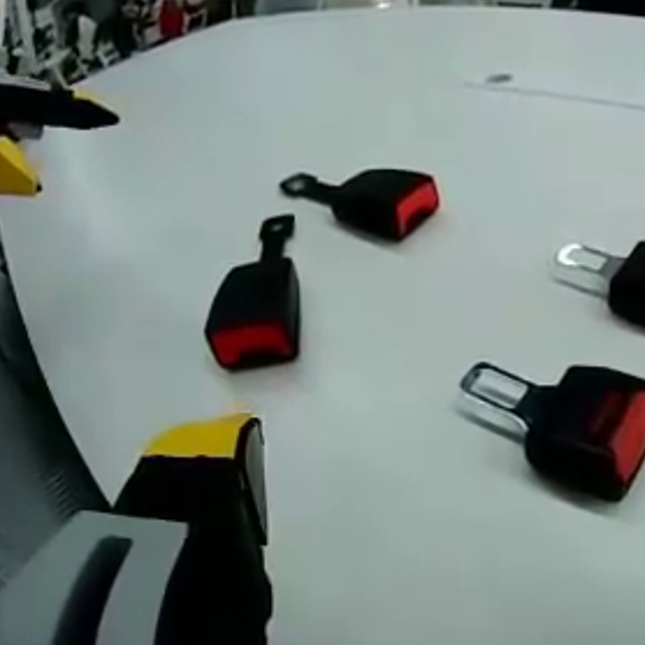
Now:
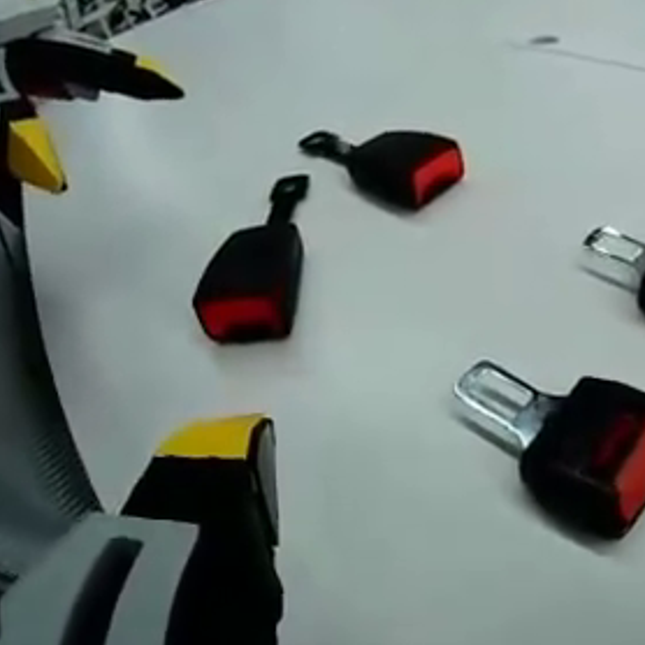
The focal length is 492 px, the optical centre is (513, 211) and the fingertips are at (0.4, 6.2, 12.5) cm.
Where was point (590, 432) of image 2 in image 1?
[581, 413]
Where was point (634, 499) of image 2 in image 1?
[628, 462]
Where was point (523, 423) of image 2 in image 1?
[522, 411]
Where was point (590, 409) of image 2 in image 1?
[579, 393]
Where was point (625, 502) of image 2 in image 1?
[621, 463]
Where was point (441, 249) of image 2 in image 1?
[426, 273]
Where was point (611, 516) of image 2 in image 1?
[610, 476]
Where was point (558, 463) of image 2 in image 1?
[559, 435]
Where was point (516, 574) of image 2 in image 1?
[530, 539]
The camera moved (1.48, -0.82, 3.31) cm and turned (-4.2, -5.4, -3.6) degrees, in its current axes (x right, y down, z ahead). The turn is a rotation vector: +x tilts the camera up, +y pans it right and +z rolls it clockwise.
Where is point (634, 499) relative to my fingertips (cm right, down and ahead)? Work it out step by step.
Match in image 1: (628, 462)
Lens distortion: too large to triangulate
Depth by eye: about 14.4 cm
Right of the camera: about 4.1 cm
Down from the camera: about 9.9 cm
From the fingertips = (right, down, depth) - fingertips = (4.1, 9.9, 14.4) - (0.4, 6.2, 12.5) = (3.7, 3.7, 1.9) cm
Between the fingers? no
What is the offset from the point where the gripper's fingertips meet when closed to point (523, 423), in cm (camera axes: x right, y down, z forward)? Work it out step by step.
Match in image 1: (522, 411)
Lens distortion: large, but it mostly cancels out here
Corrected for the turn = (522, 411) rotated by (4.2, 5.4, 3.6) degrees = (557, 373)
Parallax in y = 373 - 423 = -50 px
Pixels from centre = 373 - 211 = 162 px
Depth = (focal length * move down - pixels from centre * move ahead) / parallax = (492 * (-0.82) - 162 * 3.31) / (-50) = (-403.44 - 536.22) / (-50) = -939.66 / (-50) = 18.8 cm
Right of the camera: about 0.4 cm
Down from the camera: about 8.7 cm
From the fingertips = (right, down, depth) - fingertips = (0.4, 8.7, 18.8) - (0.4, 6.2, 12.5) = (0.0, 2.5, 6.3) cm
Between the fingers? no
